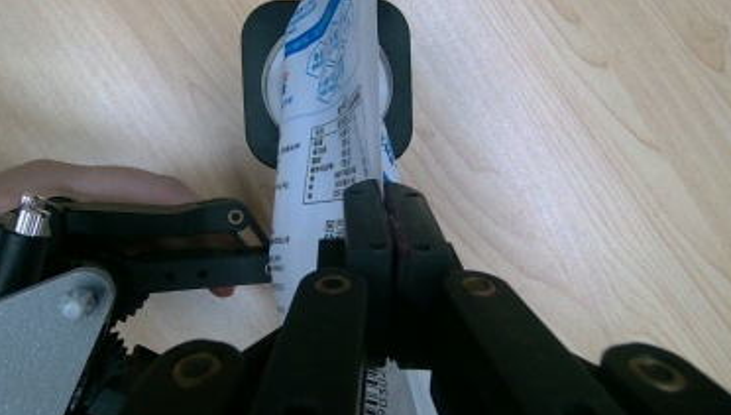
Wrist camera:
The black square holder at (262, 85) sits 0.183 meters from the camera.
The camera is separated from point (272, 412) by 0.048 meters.
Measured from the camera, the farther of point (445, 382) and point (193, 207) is point (193, 207).
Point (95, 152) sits 0.256 meters from the camera.
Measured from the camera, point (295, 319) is 0.063 meters away.
